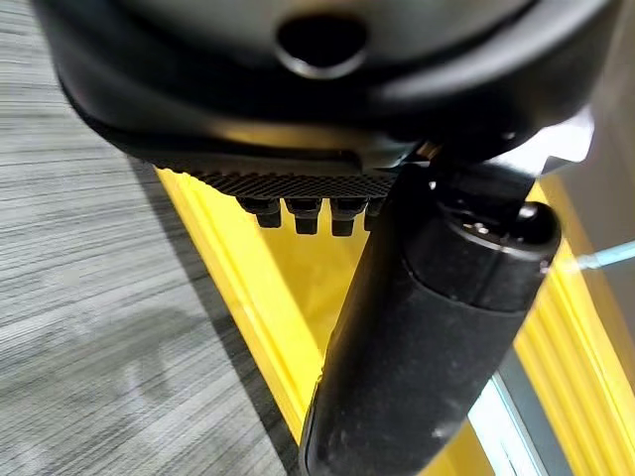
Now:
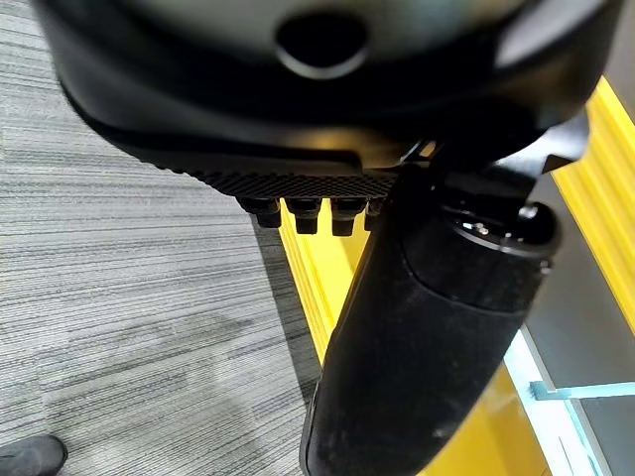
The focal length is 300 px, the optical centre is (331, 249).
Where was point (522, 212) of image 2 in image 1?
on the gripper
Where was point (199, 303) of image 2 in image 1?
[79, 250]
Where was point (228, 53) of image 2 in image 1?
on the gripper
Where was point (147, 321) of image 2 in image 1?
[14, 275]
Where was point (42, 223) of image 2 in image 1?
out of view
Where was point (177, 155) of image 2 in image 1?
on the gripper
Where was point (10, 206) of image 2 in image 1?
out of view
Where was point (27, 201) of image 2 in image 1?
out of view
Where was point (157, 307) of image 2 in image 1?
[24, 259]
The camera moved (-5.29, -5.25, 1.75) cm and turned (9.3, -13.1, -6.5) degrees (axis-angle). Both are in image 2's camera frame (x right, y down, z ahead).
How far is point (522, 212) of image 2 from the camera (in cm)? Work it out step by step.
Match in image 1: it moves with the camera, so can't triangulate
Depth by eye: about 6.8 cm
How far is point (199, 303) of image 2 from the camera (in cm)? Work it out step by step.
Match in image 1: (79, 250)
Lens distortion: small
With the camera's turn undone = (79, 250) rotated by (-9.3, 13.1, 6.5) degrees = (176, 274)
Parallax in y = 274 - 303 = -29 px
Pixels from centre = 274 - 249 = 25 px
Depth = (focal length * move down - pixels from centre * move ahead) / parallax = (300 * (-5.25) - 25 * 1.75) / (-29) = (-1575 - 43.75) / (-29) = -1618.75 / (-29) = 55.8 cm
